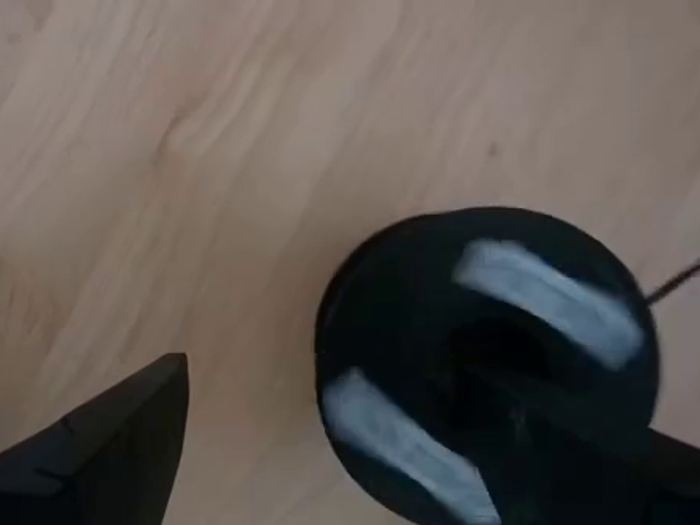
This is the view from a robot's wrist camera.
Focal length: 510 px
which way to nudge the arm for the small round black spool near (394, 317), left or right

Looks like right.

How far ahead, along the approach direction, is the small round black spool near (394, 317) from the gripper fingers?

1.2 centimetres.

